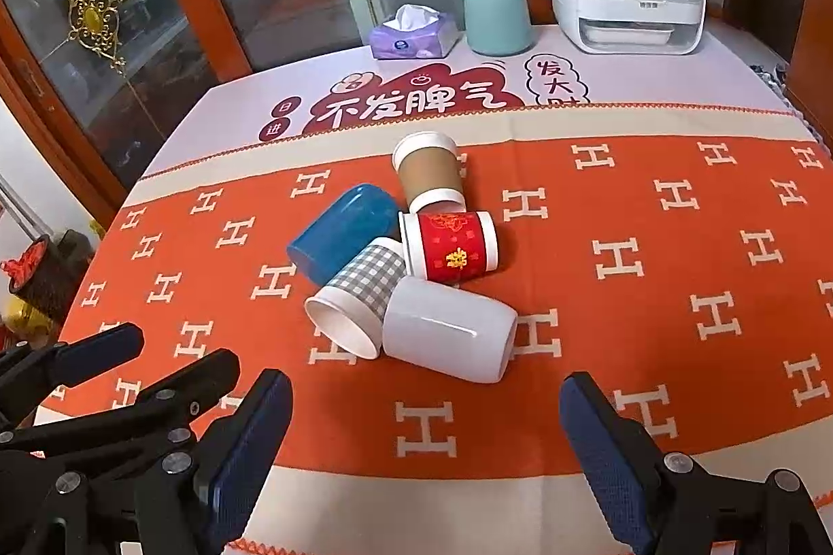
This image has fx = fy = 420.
> What is the length of the white cup seen at x=460, y=334 at its widest or tallest, whichever is longer? Tell me briefly.
Maybe 9.8 cm.
> gripper aperture needed for the white cup seen at x=460, y=334? Tell me briefly.
Looks like 6.5 cm.
> Which is at a greater distance from the camera, the brown cup seen at x=426, y=159 or the tissue pack? Tell me briefly.
Probably the tissue pack.
